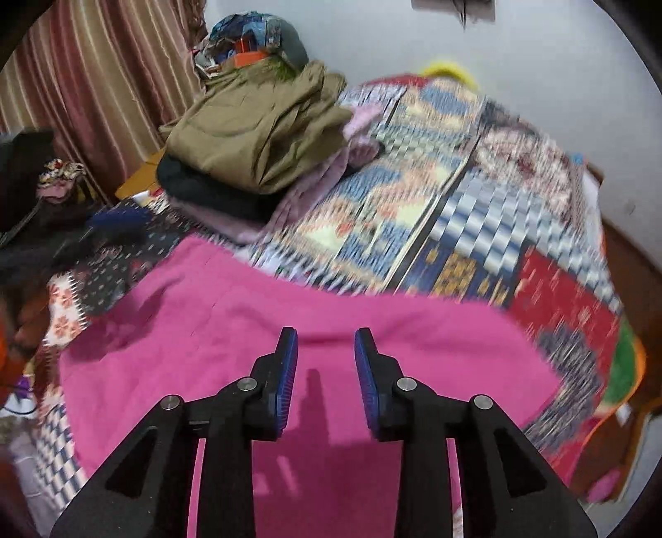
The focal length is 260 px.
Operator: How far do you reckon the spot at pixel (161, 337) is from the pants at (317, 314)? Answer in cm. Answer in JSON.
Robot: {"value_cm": 13.0}
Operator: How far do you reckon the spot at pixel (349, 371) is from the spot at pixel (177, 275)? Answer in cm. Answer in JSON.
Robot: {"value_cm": 16.9}
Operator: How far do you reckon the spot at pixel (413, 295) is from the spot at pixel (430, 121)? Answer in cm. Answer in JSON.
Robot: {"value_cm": 40.6}
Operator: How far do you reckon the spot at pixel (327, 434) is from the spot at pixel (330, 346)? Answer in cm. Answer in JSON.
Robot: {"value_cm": 5.6}
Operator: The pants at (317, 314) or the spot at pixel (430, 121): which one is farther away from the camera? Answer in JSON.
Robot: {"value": "spot at pixel (430, 121)"}
